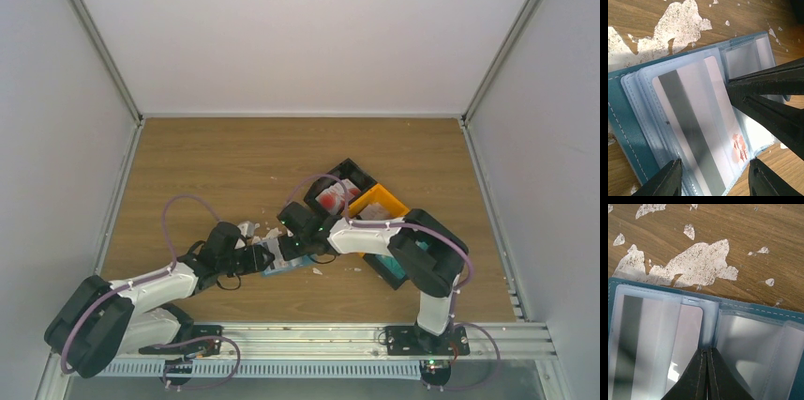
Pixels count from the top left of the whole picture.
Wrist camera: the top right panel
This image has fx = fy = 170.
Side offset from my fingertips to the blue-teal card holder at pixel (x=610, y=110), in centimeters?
5.2 cm left.
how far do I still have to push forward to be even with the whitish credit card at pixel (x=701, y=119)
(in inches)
0.9 in.
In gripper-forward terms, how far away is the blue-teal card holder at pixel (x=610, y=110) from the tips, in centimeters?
0.5 cm.
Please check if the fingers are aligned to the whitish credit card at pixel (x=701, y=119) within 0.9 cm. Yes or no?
No.
